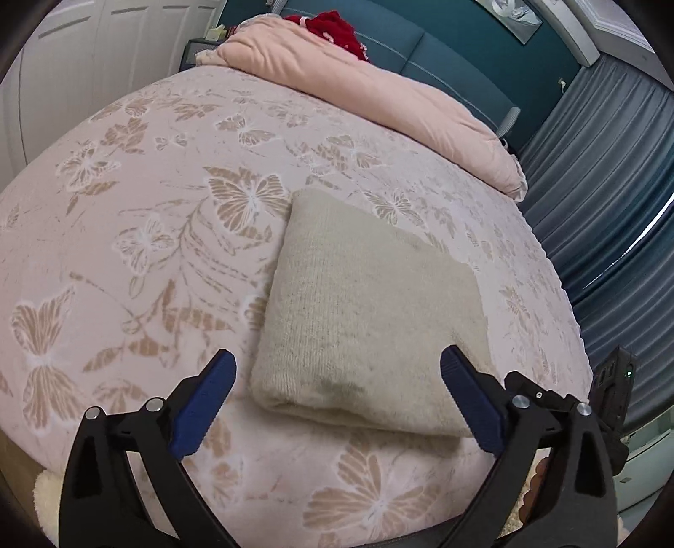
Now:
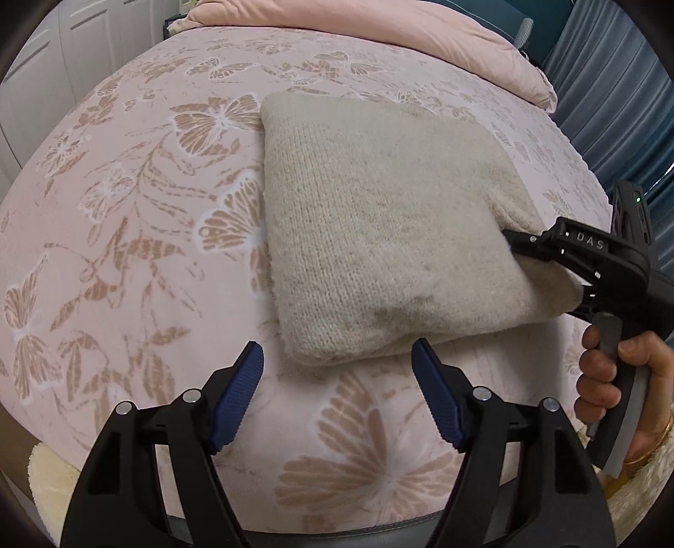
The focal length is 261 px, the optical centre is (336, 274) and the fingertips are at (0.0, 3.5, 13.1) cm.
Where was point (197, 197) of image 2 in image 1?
[240, 279]
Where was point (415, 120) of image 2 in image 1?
[411, 251]
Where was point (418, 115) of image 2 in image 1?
[416, 247]
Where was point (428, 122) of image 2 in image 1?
[420, 254]
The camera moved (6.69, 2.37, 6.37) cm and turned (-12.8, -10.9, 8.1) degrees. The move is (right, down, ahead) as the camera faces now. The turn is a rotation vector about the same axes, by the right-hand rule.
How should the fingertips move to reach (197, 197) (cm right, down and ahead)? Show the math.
Match in image 1: (240, 279)
Lens distortion: too large to triangulate
Depth: about 18.7 cm
Right of the camera: about -11.5 cm
Down from the camera: about -6.4 cm
Offset = (right, down, depth) - fingertips = (-11.5, -6.4, 18.7) - (0.0, 3.5, 13.1) = (-11.5, -9.9, 5.6) cm
Between the fingers? no
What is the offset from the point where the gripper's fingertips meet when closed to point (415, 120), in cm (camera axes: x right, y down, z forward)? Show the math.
Match in image 1: (411, 251)
Lens distortion: too large to triangulate
Depth: about 22.2 cm
Right of the camera: about 8.0 cm
Down from the camera: about -15.6 cm
Offset = (right, down, depth) - fingertips = (8.0, -15.6, 22.2) - (0.0, 3.5, 13.1) = (8.0, -19.1, 9.1) cm
Between the fingers? no
